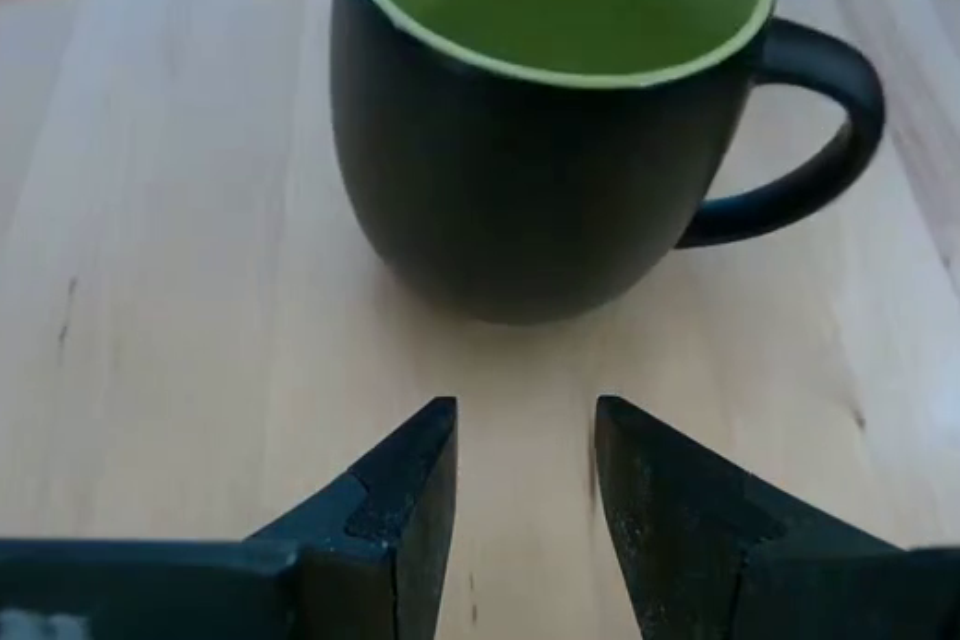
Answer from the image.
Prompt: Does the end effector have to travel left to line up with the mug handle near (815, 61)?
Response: Nope.

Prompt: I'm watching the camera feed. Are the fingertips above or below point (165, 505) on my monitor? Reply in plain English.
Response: The fingertips appear above point (165, 505) in the camera image.

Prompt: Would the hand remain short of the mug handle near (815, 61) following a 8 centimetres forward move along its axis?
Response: Nope.

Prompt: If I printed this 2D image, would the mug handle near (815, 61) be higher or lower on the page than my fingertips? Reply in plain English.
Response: In the 2D image, the mug handle near (815, 61) appears higher than the fingertips.

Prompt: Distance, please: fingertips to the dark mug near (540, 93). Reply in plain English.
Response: Distance from the fingertips to the dark mug near (540, 93): 5.7 centimetres.

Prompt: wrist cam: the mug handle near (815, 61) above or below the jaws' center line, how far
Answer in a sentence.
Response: Seen from the wrist camera, the mug handle near (815, 61) sits off the gripper axis vertically, at 6.3 centimetres up.

